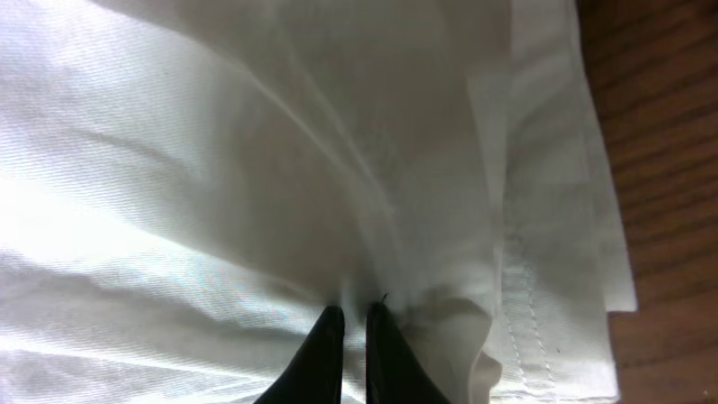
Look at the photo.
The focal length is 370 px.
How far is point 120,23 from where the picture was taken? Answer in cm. Roughly 7.0 centimeters from the viewpoint.
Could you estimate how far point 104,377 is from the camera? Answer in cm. Somewhere near 11.4 centimeters.
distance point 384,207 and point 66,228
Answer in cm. My estimate is 7.8 centimeters.
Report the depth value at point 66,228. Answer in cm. Depth: 8.9 centimeters.
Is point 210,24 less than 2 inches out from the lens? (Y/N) N.
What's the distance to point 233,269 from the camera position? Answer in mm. Around 89 millimeters.
